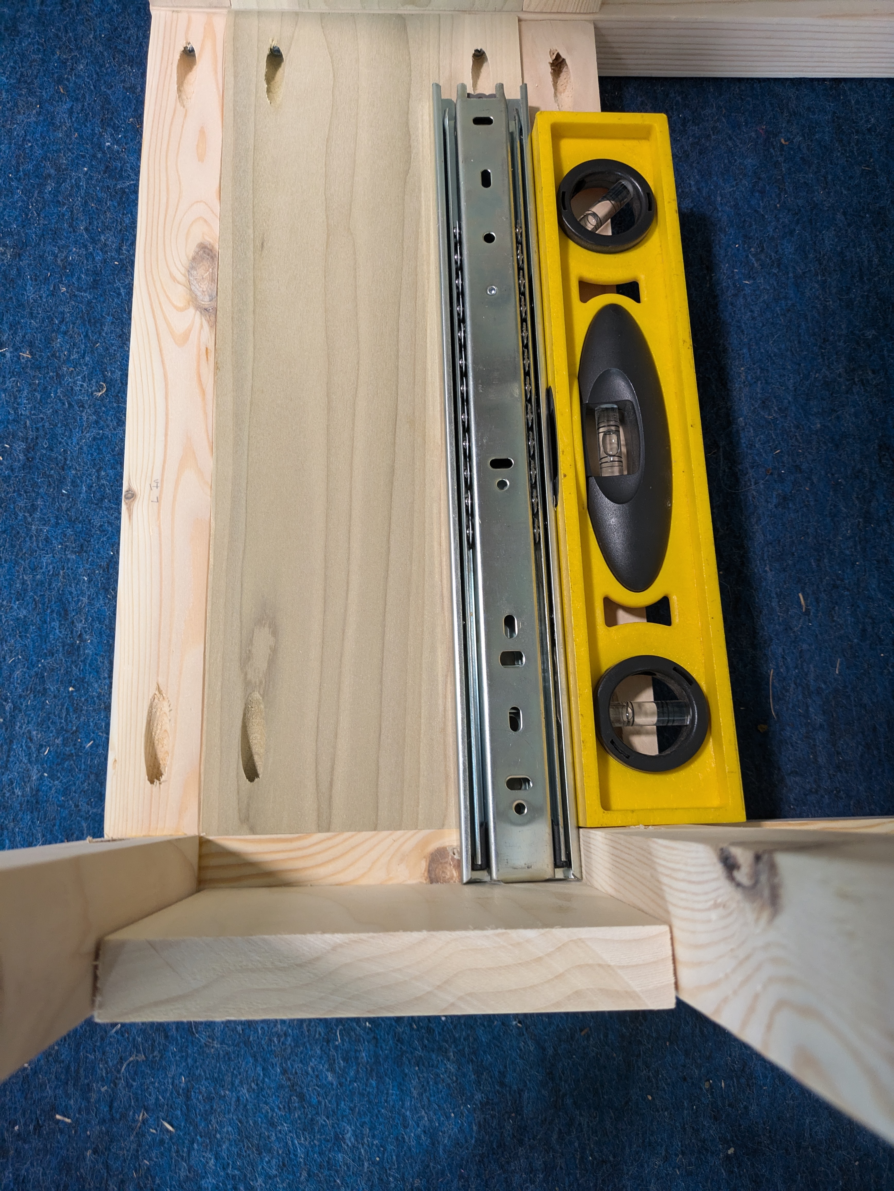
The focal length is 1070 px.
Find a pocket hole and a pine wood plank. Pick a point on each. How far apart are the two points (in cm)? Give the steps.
Pocket hole: at (157, 736), depth ≈ 44.9 cm
Pine wood plank: at (170, 435), depth ≈ 47.5 cm
Offset in the image plane ≈ 13.0 cm
Depth offset = 47.5 − 44.9 = 2.6 cm
Straight-line distance = √(offset in the image plane² + depth offset²) = √(13.0² + 2.6²) = 13.3 cm
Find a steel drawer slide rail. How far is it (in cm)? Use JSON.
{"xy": [499, 502], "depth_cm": 46.2}
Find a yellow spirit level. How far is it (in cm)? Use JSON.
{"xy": [610, 588], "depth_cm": 46.0}
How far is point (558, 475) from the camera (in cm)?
45.8
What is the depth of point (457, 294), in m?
0.490
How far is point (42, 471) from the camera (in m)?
0.610
